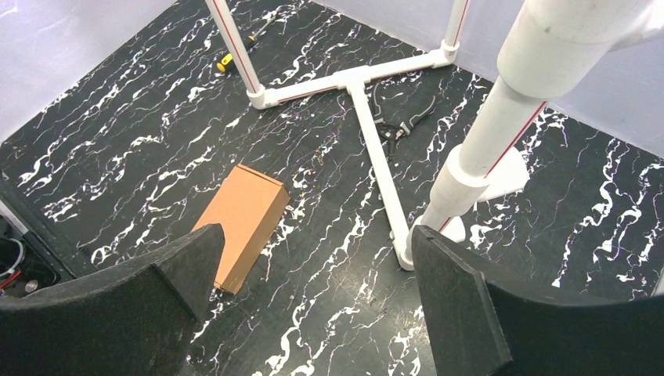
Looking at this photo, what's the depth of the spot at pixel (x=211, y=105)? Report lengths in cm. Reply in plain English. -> 68.6 centimetres, roughly.
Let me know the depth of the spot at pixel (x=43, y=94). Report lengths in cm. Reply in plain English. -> It's roughly 72.9 centimetres from the lens.
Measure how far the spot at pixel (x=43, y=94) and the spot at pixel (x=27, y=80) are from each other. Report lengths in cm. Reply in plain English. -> Roughly 3.5 centimetres.
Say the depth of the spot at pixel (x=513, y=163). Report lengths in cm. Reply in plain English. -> Roughly 22.9 centimetres.
